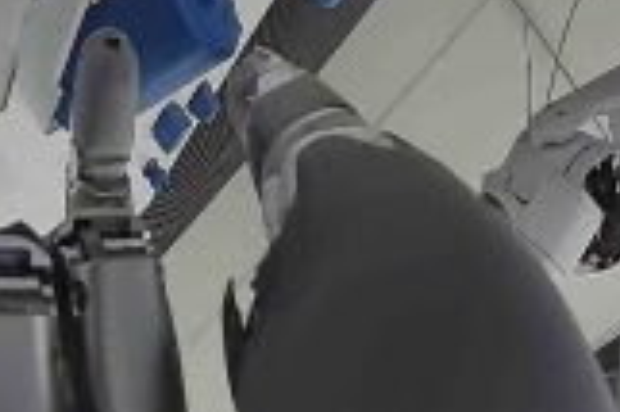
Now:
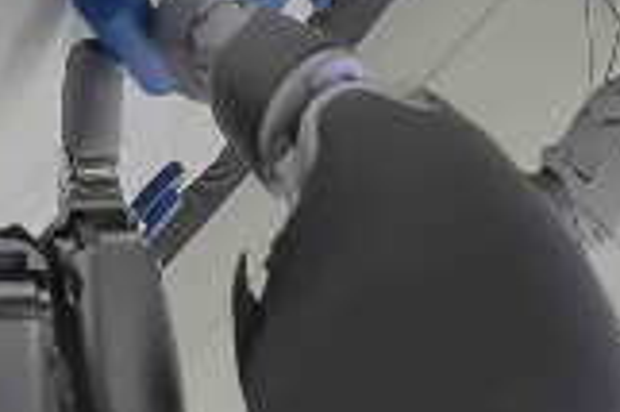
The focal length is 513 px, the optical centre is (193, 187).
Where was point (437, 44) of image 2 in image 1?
[385, 92]
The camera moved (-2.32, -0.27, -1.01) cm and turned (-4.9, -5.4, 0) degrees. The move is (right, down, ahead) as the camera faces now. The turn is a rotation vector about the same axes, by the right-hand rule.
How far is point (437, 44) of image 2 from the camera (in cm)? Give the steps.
In image 1: (385, 92)
Lens distortion: too large to triangulate
Depth ≈ 137.9 cm
